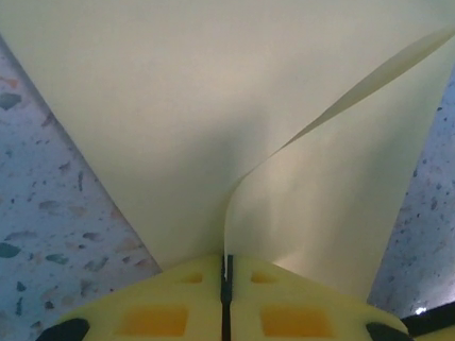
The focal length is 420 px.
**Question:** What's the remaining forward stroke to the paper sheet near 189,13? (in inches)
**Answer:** 0.4

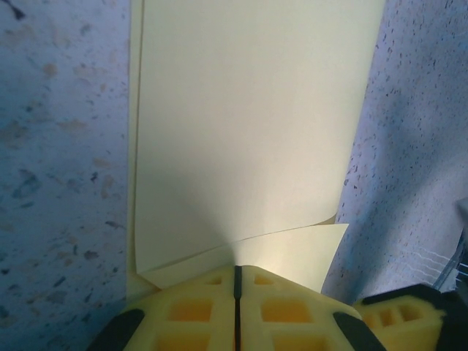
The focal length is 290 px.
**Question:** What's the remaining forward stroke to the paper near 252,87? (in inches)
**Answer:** 0.6

